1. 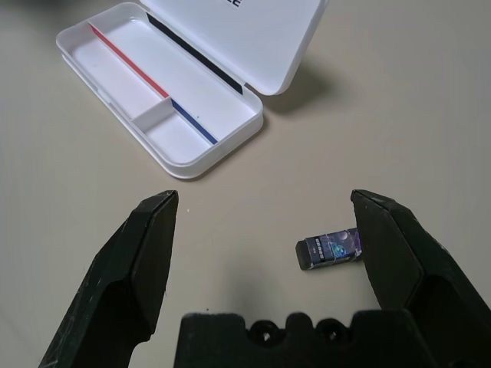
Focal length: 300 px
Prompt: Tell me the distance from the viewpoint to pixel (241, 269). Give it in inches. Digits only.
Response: 7.1

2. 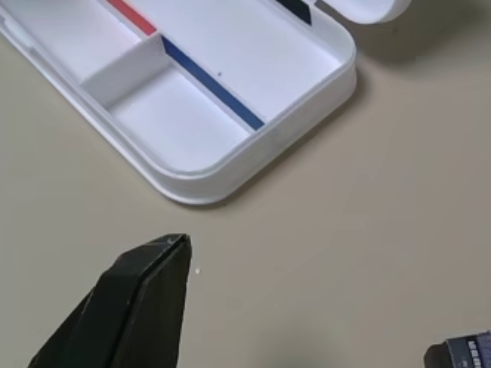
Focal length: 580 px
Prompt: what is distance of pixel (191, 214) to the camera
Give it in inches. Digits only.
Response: 7.5

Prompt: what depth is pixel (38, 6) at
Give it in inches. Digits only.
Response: 9.9

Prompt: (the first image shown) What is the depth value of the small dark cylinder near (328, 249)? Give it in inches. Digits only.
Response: 6.8

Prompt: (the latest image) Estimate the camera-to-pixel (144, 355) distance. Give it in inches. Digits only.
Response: 3.7

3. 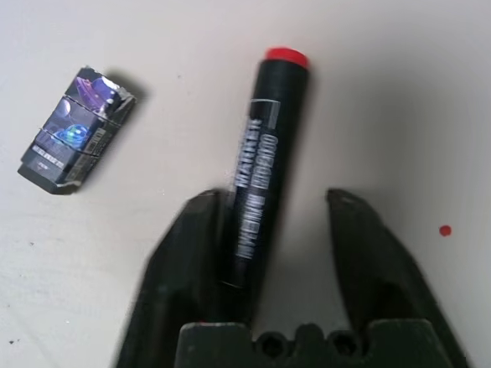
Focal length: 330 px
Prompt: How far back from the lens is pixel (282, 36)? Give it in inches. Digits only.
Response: 4.9

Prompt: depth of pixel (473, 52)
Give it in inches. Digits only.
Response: 4.8

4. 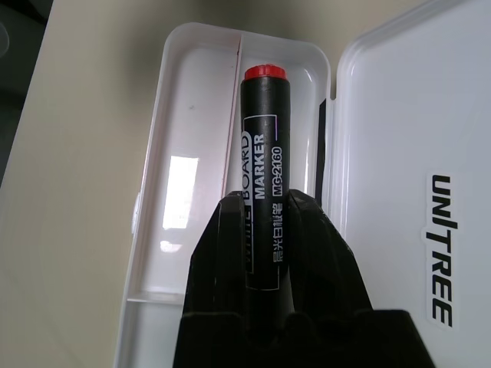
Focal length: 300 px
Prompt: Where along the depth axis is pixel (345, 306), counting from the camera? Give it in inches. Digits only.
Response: 2.6

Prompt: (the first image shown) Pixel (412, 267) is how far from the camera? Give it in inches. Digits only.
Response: 3.1

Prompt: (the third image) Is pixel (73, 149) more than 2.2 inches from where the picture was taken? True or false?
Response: True.

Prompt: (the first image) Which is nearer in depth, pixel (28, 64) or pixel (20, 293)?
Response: pixel (20, 293)

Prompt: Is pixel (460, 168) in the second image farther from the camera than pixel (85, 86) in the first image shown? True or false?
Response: False.

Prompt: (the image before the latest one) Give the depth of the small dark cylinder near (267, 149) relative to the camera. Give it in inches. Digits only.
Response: 4.5

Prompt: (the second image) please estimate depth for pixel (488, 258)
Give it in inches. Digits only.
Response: 6.6

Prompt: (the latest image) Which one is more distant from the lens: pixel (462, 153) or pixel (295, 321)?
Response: pixel (462, 153)

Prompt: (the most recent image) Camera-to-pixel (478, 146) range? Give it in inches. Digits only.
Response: 4.0

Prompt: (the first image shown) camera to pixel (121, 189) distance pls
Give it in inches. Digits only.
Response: 8.2

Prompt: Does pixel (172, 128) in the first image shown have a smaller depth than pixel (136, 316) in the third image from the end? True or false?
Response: False.

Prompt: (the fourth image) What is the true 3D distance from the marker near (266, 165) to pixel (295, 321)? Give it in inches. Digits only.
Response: 2.1

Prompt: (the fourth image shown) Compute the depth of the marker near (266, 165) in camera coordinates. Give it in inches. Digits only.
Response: 4.0

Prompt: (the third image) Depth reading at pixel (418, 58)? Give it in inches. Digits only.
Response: 4.8

